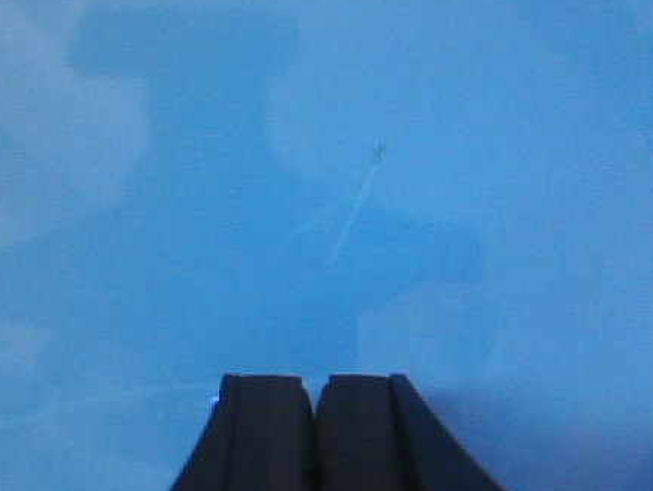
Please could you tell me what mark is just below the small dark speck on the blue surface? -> A thin, pale scratch-like line
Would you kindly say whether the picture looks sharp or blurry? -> Blurry and soft
Depth to the spot at pixel (380,230), please. -> 5.6 in
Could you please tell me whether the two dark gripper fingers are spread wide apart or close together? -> Close together
I'd like the distance from the camera to the spot at pixel (66,296). -> 5.7 in
So which is further, the point at (314,122) or the spot at pixel (352,401)? -> The point at (314,122)
